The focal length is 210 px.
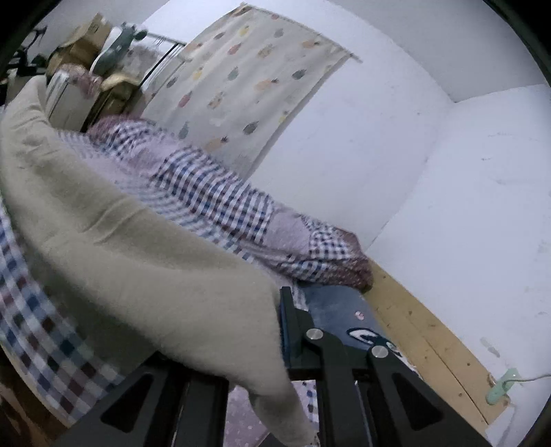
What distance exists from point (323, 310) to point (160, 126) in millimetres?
1659

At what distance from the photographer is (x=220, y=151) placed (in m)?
1.387

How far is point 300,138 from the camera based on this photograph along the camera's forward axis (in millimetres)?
1382

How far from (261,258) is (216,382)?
1017 millimetres

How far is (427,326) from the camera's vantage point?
0.677m

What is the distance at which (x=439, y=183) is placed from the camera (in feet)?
3.816

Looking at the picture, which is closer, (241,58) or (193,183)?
(193,183)

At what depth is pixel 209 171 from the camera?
3.455 feet

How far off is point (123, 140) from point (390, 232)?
185.1 cm

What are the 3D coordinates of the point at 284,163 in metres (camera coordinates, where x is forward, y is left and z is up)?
(1.425, -0.088, 0.530)

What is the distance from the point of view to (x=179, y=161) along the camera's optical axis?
945 millimetres

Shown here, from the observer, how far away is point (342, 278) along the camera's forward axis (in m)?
1.122

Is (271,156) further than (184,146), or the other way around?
(271,156)

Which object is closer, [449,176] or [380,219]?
[449,176]

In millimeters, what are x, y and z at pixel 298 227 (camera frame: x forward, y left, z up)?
(1126, -142, 59)

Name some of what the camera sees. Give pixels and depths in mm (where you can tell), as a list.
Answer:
- blue garment [340, 313]: 879 mm
- rack [162, 61]

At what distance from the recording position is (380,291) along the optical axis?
42.49 inches

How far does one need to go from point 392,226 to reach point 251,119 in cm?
131.0
